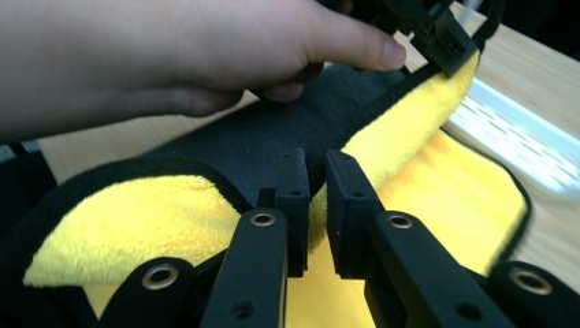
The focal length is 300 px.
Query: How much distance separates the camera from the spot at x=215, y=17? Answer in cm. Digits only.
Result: 11.9
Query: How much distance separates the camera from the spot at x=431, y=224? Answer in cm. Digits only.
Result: 20.6
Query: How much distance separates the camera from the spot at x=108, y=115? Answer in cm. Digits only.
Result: 13.0
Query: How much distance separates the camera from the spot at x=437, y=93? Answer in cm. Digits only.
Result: 18.8
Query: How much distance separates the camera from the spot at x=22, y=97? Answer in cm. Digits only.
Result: 10.6
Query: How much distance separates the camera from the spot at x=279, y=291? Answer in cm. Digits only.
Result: 5.1
